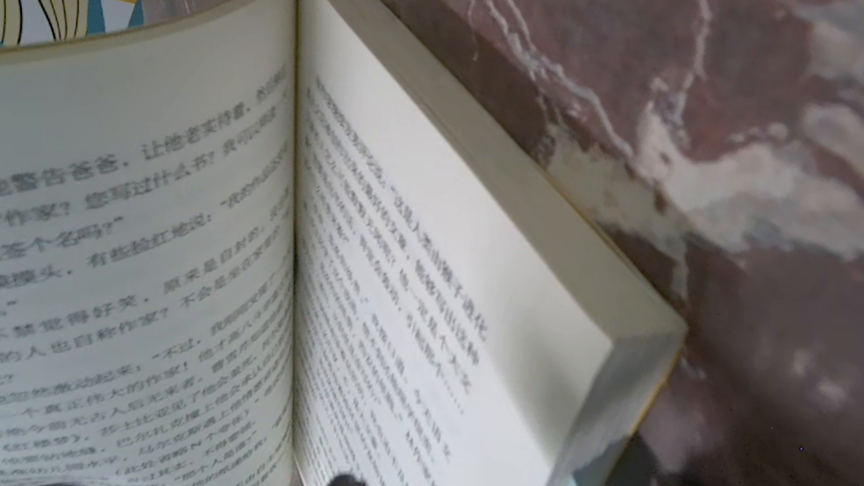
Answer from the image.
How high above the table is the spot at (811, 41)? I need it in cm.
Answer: 0.0 centimetres
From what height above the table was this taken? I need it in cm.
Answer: 7.0 centimetres
